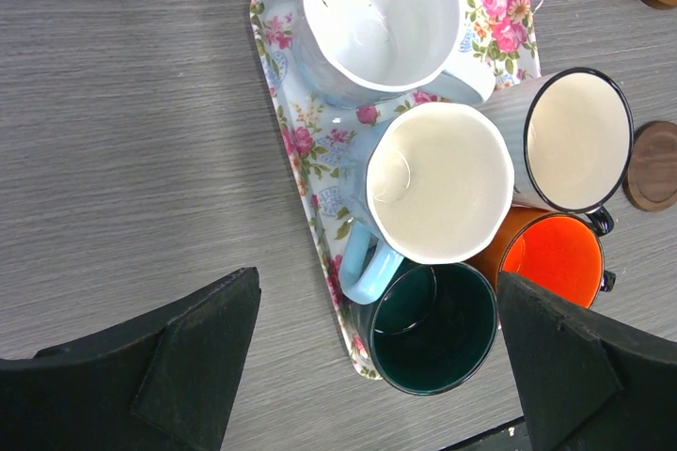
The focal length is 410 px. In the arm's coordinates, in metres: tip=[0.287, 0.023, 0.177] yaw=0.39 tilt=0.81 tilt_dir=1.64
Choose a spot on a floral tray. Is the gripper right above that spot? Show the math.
Floral tray: at (318, 126)
Where the gripper would land: (314, 230)
Offset right in the picture ≈ 0.006 m
Offset up in the picture ≈ 0.074 m
Picture right, in the arm's axes = (cos(yaw), sin(yaw)) = (cos(0.39), sin(0.39)) = (0.925, 0.380)
Picture up, in the arm's axes = (-sin(yaw), cos(yaw)) = (-0.380, 0.925)
Move = offset right × picture right + offset up × picture up = 0.006 × (0.925, 0.380) + 0.074 × (-0.380, 0.925) = (-0.023, 0.071) m
Target = tip + move = (0.287, 0.023) + (-0.023, 0.071) = (0.264, 0.094) m
Distance to move = √((-0.023)² + 0.071²) = 0.075 m
Lined up (within 0.02 m)? 0.075 ≥ 0.02, so no
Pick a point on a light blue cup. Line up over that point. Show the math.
Light blue cup: at (426, 168)
Where the gripper would land: (314, 230)
Offset right in the picture ≈ 0.073 m
Offset up in the picture ≈ 0.043 m
Picture right, in the arm's axes = (cos(yaw), sin(yaw)) = (cos(0.39), sin(0.39)) = (0.925, 0.380)
Picture up, in the arm's axes = (-sin(yaw), cos(yaw)) = (-0.380, 0.925)
Move = offset right × picture right + offset up × picture up = 0.073 × (0.925, 0.380) + 0.043 × (-0.380, 0.925) = (0.051, 0.068) m
Target = tip + move = (0.287, 0.023) + (0.051, 0.068) = (0.338, 0.091) m
Distance to move = √(0.051² + 0.068²) = 0.085 m
Lined up already (within 0.02 m)? 0.085 ≥ 0.02, so no
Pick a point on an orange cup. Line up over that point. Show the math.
Orange cup: at (545, 246)
Where the gripper would land: (314, 230)
Offset right in the picture ≈ 0.170 m
Offset up in the picture ≈ -0.015 m
Picture right, in the arm's axes = (cos(yaw), sin(yaw)) = (cos(0.39), sin(0.39)) = (0.925, 0.380)
Picture up, in the arm's axes = (-sin(yaw), cos(yaw)) = (-0.380, 0.925)
Move = offset right × picture right + offset up × picture up = 0.170 × (0.925, 0.380) + (-0.015) × (-0.380, 0.925) = (0.163, 0.051) m
Target = tip + move = (0.287, 0.023) + (0.163, 0.051) = (0.450, 0.074) m
Distance to move = √(0.163² + 0.051²) = 0.171 m
Lined up already (within 0.02 m)? 0.171 ≥ 0.02, so no
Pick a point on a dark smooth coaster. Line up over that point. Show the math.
Dark smooth coaster: at (661, 160)
Where the gripper would land: (314, 230)
Offset right in the picture ≈ 0.348 m
Offset up in the picture ≈ 0.055 m
Picture right, in the arm's axes = (cos(yaw), sin(yaw)) = (cos(0.39), sin(0.39)) = (0.925, 0.380)
Picture up, in the arm's axes = (-sin(yaw), cos(yaw)) = (-0.380, 0.925)
Move = offset right × picture right + offset up × picture up = 0.348 × (0.925, 0.380) + 0.055 × (-0.380, 0.925) = (0.301, 0.183) m
Target = tip + move = (0.287, 0.023) + (0.301, 0.183) = (0.588, 0.206) m
Distance to move = √(0.301² + 0.183²) = 0.352 m
Lined up already (within 0.02 m)? 0.352 ≥ 0.02, so no
